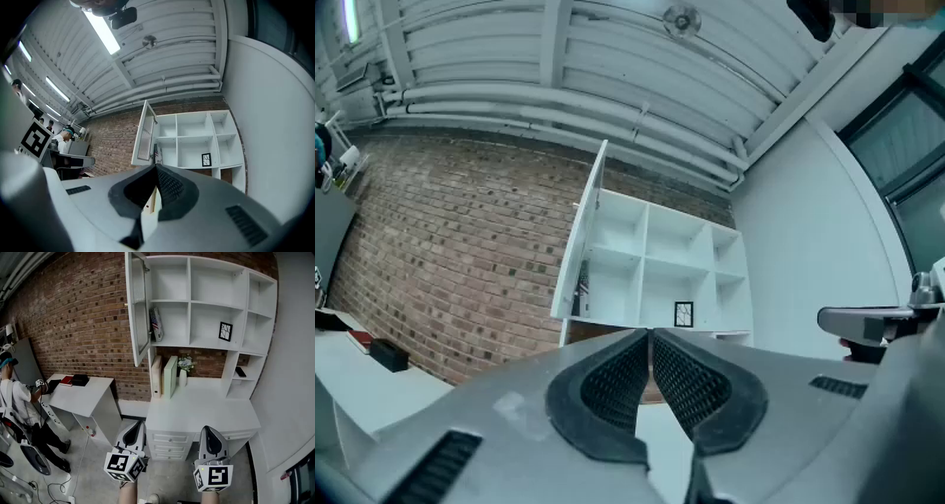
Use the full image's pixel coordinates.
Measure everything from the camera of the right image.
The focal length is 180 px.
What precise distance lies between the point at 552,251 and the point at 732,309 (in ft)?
3.803

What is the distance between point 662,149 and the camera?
1.203 m

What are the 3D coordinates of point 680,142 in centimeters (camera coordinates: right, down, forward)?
(41.9, -92.4, 131.2)

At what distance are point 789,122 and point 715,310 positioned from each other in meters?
1.576

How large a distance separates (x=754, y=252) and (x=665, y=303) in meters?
0.907

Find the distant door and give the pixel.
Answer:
(580,253)

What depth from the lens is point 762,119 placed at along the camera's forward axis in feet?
3.635

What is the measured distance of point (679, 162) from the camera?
4.506ft

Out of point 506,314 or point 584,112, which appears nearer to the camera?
point 506,314

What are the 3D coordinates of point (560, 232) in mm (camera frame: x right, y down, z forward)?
(-424, -115, 1052)

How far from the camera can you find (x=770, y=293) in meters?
1.069

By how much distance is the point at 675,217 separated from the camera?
1.014 metres

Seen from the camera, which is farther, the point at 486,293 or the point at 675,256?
the point at 675,256

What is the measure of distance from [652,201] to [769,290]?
1.120m

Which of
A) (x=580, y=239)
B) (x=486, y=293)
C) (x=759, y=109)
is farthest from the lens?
(x=759, y=109)

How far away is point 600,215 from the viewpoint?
3.517ft

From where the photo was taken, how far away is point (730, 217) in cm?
159.3

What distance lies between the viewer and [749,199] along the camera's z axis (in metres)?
1.412
